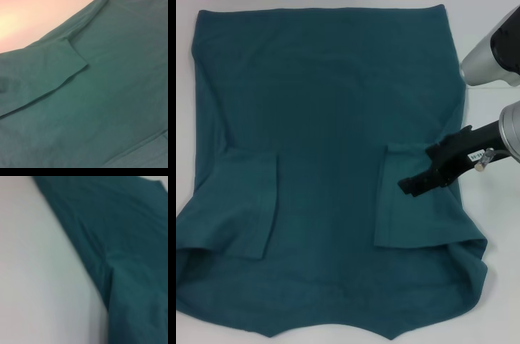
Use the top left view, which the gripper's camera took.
Prompt: Give the 3D distance separating the surface at <30, 8> and the blue shirt near <105, 104>. [cm] Round it.
Response: About 33 centimeters.

Prompt: distance from camera to the blue shirt near <105, 104> in cm? Round it.
Response: About 34 centimeters.

Prompt: distance from camera to the surface at <80, 141> in cm? Round it.
Response: About 31 centimeters.

Prompt: Q: distance between the surface at <80, 141> and the surface at <26, 12> in cm? Round it.
Response: About 36 centimeters.

Prompt: distance camera the surface at <117, 18>
[cm] Round it.
Response: About 48 centimeters.

